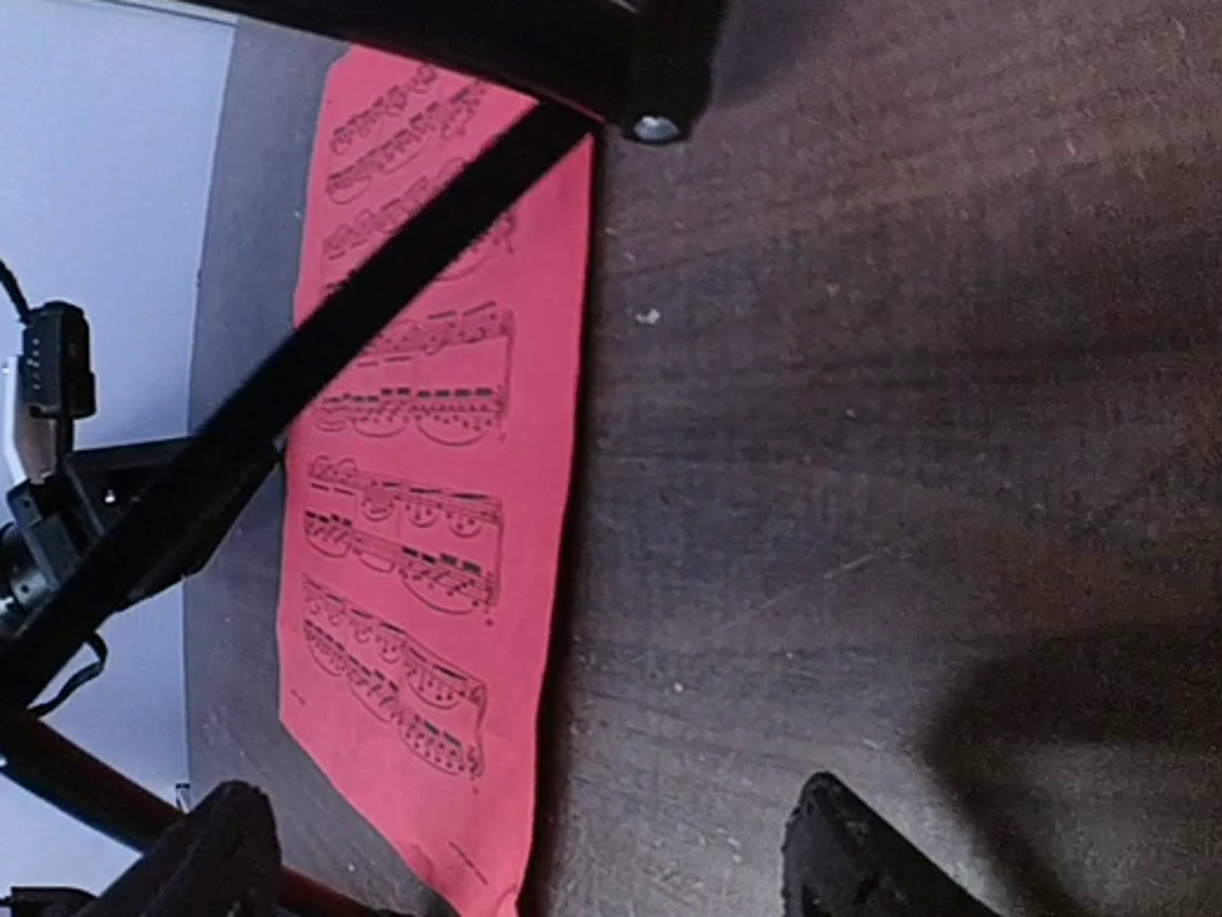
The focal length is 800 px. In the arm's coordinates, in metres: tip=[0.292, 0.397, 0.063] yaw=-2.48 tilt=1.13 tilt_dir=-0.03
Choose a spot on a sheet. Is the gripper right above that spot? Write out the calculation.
Sheet: at (432, 453)
Where the gripper would land: (779, 761)
Error right in the image ≈ -0.117 m
Error up in the image ≈ 0.066 m
Image right, in the arm's axes = (cos(yaw), sin(yaw)) = (cos(-2.48), sin(-2.48)) = (-0.789, -0.614)
Image up, in the arm's axes = (-sin(yaw), cos(yaw)) = (0.614, -0.789)
Move = error right · image right + error up · image up = -0.117 · (-0.789, -0.614) + 0.066 · (0.614, -0.789) = (0.133, 0.020) m
New position = tip + move = (0.292, 0.397) + (0.133, 0.020) = (0.425, 0.417) m
Length of the move = √(0.133² + 0.020²) = 0.134 m
Lined up (within 0.02 m)? 0.134 ≥ 0.02, so no
